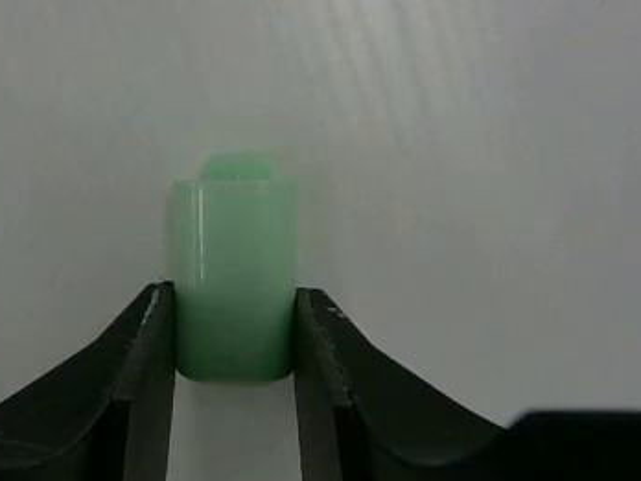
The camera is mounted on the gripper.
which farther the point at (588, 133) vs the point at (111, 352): point at (588, 133)
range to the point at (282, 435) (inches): 6
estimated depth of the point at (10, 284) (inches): 6
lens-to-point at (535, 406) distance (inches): 7
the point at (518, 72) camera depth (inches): 6
